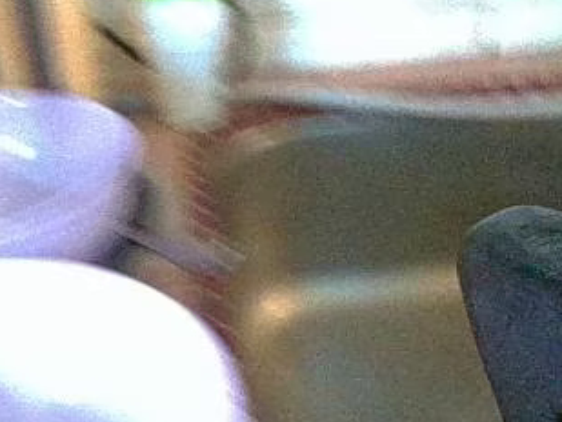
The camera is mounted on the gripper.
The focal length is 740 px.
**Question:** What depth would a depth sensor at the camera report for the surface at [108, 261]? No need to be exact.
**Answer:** ~11 inches

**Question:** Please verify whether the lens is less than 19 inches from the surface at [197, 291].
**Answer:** Yes

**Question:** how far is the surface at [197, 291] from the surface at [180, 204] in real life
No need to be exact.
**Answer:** ~3 inches

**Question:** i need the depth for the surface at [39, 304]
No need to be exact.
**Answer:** ~8 inches

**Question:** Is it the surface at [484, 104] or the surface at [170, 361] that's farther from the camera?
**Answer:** The surface at [484, 104]

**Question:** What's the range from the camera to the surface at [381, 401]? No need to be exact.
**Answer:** ~19 inches

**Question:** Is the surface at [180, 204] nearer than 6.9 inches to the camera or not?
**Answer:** No

